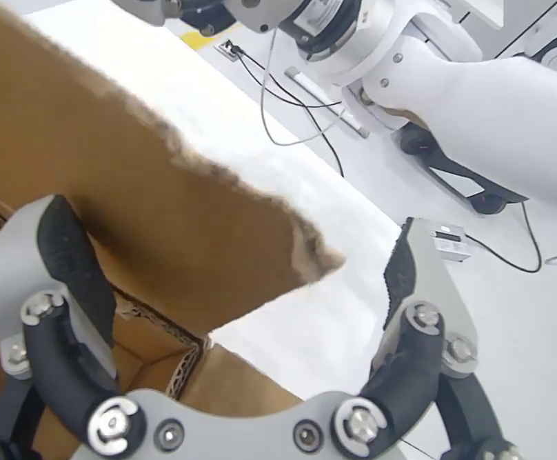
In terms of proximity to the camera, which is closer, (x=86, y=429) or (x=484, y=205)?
(x=86, y=429)

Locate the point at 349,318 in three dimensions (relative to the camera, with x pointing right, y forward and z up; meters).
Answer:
(0.082, 0.402, -0.103)

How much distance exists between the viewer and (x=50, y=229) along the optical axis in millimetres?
86

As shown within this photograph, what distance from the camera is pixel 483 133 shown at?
22.8 centimetres

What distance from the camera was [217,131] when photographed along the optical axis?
1.407 feet

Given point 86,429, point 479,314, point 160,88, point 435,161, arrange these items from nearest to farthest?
1. point 86,429
2. point 160,88
3. point 479,314
4. point 435,161

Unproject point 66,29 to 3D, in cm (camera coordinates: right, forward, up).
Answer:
(-28.4, 38.5, 27.0)

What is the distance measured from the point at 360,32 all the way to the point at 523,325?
5.414 ft

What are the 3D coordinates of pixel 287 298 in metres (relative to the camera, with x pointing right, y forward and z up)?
(0.010, 0.378, -0.077)

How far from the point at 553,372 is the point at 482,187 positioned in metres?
0.822

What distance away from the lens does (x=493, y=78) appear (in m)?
0.216

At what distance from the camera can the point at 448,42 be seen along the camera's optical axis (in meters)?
0.238

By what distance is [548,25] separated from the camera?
139.2cm

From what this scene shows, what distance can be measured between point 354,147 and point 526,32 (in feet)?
6.188

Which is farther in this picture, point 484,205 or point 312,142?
point 484,205

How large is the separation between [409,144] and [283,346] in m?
1.512

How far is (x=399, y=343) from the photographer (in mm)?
84

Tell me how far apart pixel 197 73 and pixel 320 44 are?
0.293 m

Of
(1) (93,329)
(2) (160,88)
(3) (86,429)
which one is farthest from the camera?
(2) (160,88)

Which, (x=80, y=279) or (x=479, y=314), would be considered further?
(x=479, y=314)

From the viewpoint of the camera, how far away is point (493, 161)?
9.29 inches

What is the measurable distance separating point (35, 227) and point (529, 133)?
10.44 inches

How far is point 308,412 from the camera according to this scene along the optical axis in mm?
66
